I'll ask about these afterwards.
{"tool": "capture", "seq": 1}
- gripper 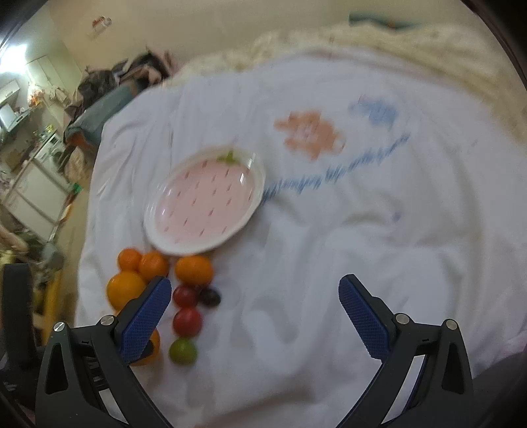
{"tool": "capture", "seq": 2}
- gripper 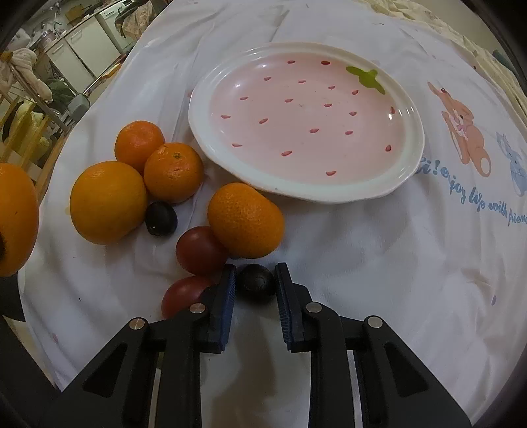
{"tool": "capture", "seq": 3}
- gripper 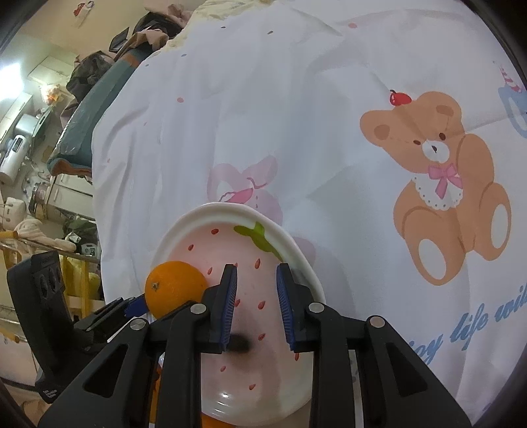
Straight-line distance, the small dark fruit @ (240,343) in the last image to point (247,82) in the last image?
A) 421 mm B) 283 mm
B
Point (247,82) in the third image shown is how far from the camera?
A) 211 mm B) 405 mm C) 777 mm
A
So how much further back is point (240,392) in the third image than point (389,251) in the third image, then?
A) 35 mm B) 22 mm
A
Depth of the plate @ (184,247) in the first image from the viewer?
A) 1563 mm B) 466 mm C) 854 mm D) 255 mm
D
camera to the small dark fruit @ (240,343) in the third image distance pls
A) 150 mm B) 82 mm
A
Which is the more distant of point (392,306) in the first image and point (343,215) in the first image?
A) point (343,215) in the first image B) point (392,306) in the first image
A
